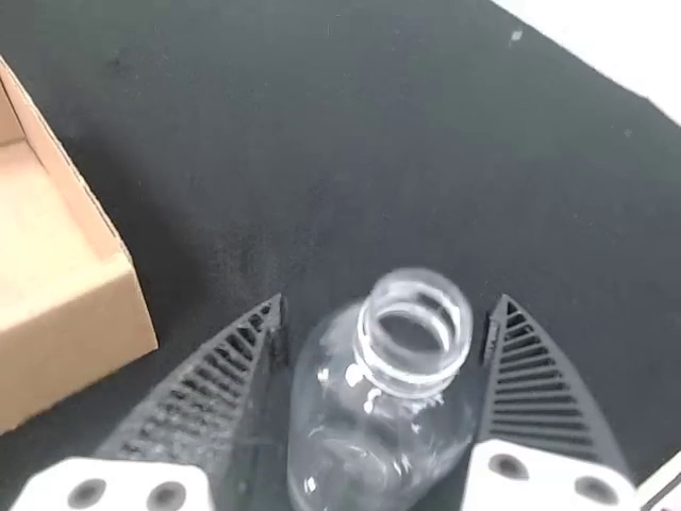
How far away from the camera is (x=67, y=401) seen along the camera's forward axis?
0.17 metres

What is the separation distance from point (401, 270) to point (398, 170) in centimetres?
6.7

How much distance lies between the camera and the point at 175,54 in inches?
11.93

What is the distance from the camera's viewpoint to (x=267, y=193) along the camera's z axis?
241 mm

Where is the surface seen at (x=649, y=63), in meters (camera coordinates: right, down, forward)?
(0.225, -0.133, 0.345)

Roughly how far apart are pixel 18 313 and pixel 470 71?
0.30 metres

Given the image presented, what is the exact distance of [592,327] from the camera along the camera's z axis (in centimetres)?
21.4

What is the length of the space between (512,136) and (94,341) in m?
0.25

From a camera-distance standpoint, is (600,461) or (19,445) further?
(19,445)

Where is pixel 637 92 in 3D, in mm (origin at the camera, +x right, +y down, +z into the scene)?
(211, -110, 338)

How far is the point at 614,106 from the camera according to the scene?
323 millimetres

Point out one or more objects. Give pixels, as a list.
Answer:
- clear bottle [378,431]

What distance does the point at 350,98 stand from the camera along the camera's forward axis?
0.30 meters

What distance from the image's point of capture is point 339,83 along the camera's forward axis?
30.5 centimetres

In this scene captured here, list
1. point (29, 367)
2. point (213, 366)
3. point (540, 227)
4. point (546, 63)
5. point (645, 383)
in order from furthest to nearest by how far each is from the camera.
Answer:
point (546, 63)
point (540, 227)
point (645, 383)
point (29, 367)
point (213, 366)

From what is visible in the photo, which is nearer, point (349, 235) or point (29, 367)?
point (29, 367)

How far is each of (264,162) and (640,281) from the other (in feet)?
0.64

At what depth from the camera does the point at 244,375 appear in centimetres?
10.6
